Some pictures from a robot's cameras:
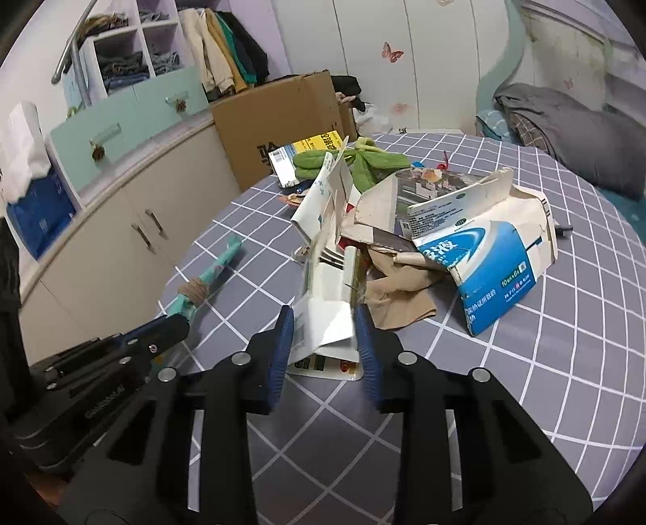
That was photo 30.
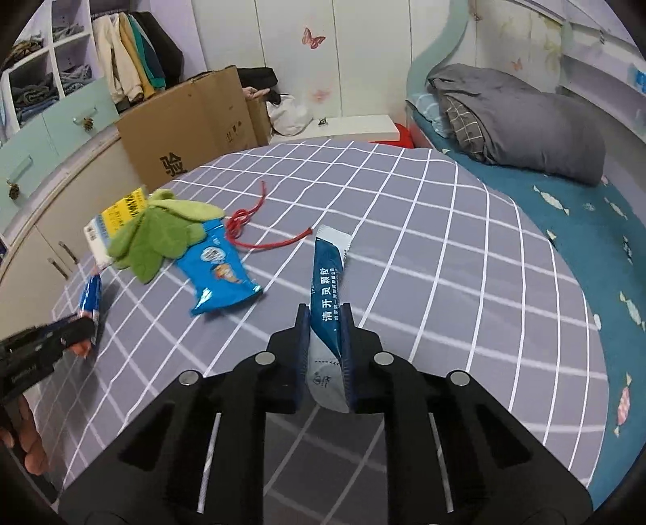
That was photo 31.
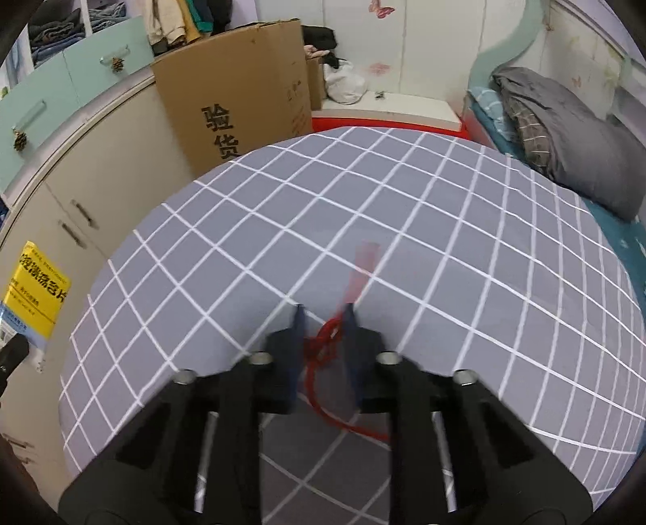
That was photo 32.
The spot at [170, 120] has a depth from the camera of seventy centimetres.
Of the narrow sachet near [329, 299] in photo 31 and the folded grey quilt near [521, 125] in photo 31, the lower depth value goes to the narrow sachet.
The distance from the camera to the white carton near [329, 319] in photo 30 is eleven centimetres.
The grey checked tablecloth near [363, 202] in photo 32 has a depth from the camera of eighteen centimetres.
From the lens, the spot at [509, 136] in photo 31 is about sixty-two centimetres away.
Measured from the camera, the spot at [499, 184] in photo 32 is eighteen centimetres away.
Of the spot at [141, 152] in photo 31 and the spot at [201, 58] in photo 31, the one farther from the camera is the spot at [201, 58] in photo 31.
